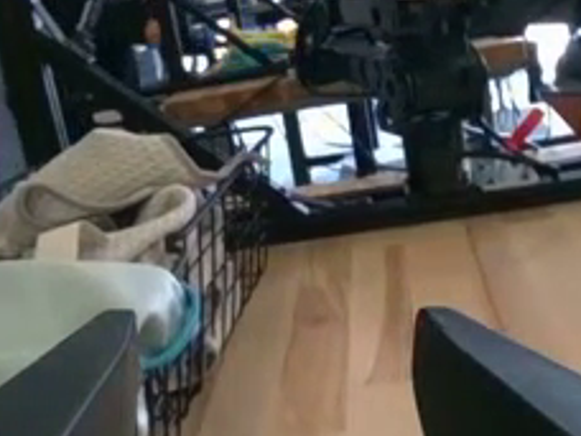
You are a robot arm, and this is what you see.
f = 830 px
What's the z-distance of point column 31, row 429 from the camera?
Roughly 6.9cm
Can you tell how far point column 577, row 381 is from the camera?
Roughly 8.7cm
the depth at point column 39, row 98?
Roughly 76.3cm
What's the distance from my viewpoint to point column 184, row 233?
Roughly 44.4cm
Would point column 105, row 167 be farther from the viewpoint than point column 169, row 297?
Yes
